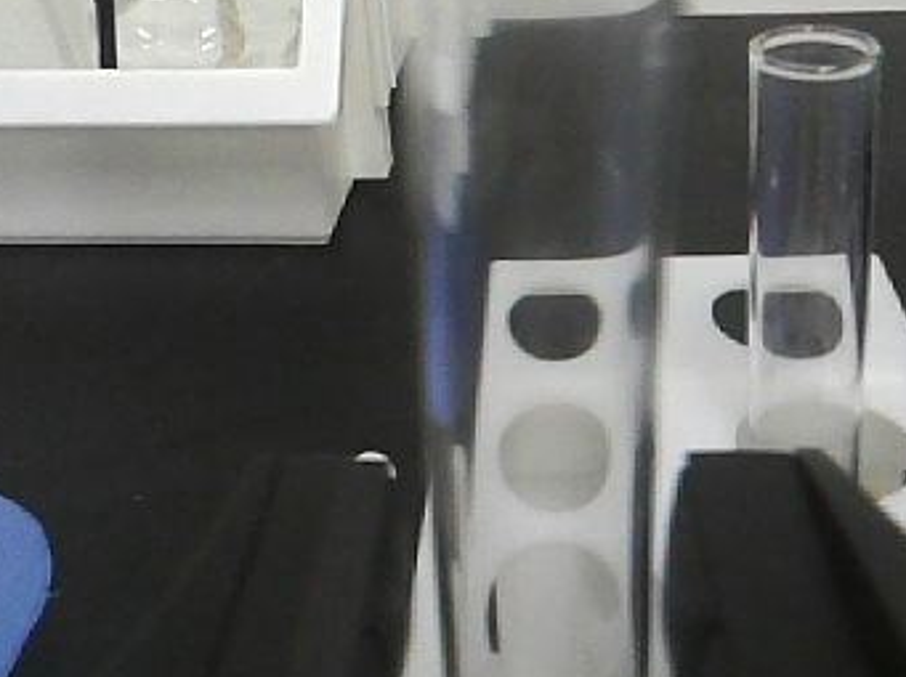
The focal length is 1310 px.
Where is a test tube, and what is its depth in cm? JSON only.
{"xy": [809, 70], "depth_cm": 15.5}
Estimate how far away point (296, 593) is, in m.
0.090
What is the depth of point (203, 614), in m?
0.088
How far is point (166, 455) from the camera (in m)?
0.332
